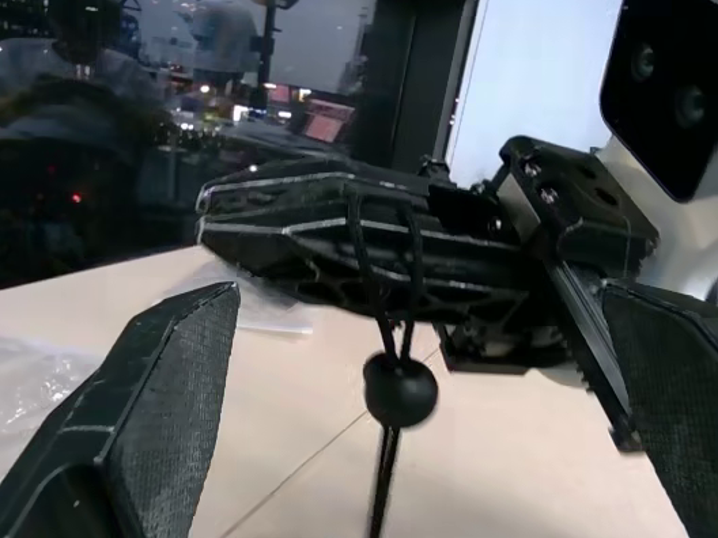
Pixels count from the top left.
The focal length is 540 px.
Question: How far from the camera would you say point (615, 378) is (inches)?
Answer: 4.0 inches.

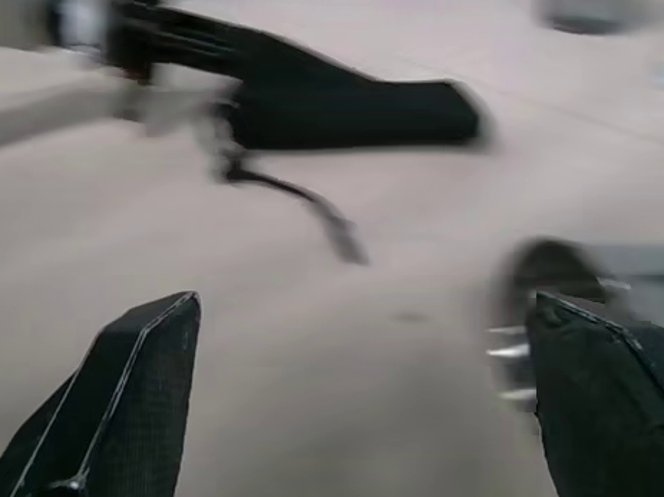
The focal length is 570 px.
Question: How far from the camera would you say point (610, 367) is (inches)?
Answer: 3.0 inches.

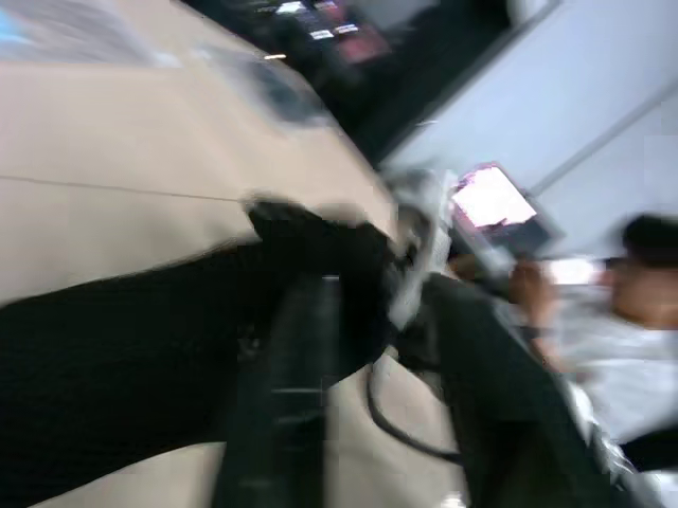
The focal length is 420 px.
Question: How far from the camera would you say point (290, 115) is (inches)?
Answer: 24.5 inches.

